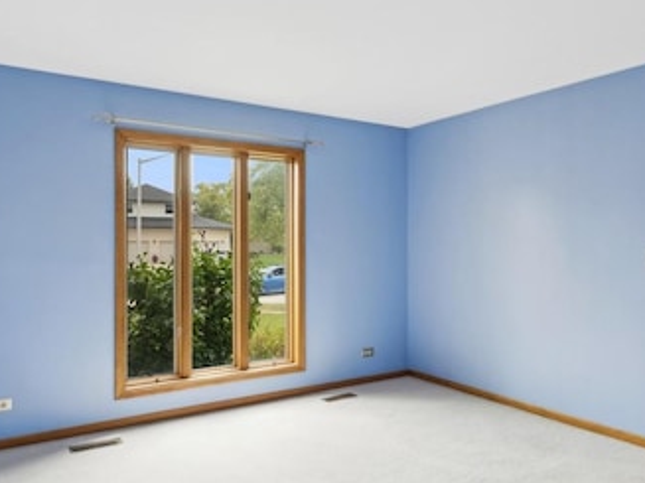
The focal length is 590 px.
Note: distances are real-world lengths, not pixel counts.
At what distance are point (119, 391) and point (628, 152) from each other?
3.85m

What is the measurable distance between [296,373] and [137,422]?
1.28m

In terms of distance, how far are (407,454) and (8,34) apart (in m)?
3.28

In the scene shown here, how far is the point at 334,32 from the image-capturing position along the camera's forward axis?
3.28 meters

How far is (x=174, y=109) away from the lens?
465 cm

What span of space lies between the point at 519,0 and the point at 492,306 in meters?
2.65

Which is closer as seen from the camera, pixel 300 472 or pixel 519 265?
pixel 300 472

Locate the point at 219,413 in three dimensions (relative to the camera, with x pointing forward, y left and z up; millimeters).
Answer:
(4734, 751, -1317)

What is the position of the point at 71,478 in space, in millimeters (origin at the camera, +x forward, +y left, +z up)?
(3554, 1350, -1312)

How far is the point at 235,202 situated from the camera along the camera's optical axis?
501 centimetres

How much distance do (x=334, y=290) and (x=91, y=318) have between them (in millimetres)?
1914

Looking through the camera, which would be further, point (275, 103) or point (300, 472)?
point (275, 103)

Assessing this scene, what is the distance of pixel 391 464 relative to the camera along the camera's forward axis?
136 inches

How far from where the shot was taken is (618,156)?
12.1 feet

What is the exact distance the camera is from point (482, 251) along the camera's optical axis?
482 centimetres

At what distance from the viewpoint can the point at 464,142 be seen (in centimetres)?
501

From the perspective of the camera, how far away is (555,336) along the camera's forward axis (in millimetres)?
4132

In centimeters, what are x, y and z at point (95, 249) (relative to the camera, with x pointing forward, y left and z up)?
(441, 152, -6)

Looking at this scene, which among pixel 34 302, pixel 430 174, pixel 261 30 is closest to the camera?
pixel 261 30

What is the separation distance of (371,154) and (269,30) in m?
2.37

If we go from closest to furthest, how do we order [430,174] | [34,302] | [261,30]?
[261,30], [34,302], [430,174]

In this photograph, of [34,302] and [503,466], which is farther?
[34,302]

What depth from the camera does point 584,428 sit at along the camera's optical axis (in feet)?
12.7
